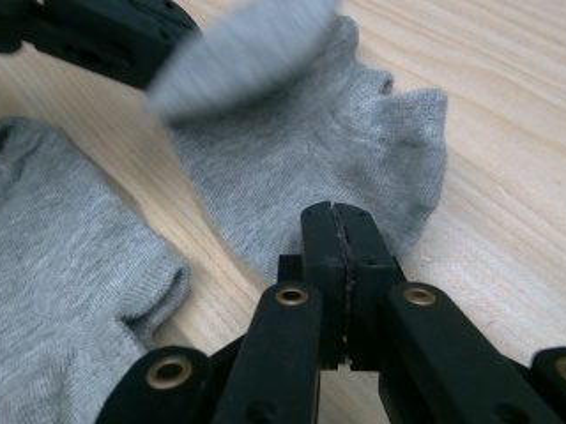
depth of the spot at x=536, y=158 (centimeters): 12.2
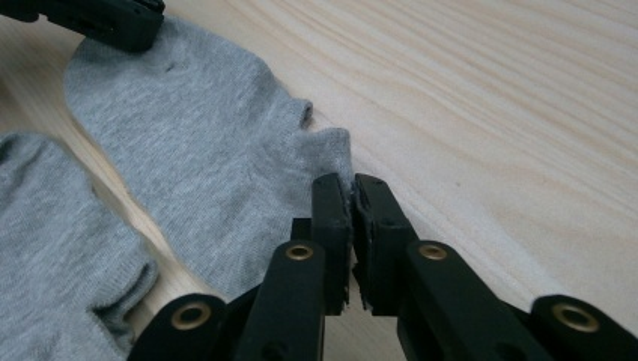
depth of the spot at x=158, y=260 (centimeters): 12.3
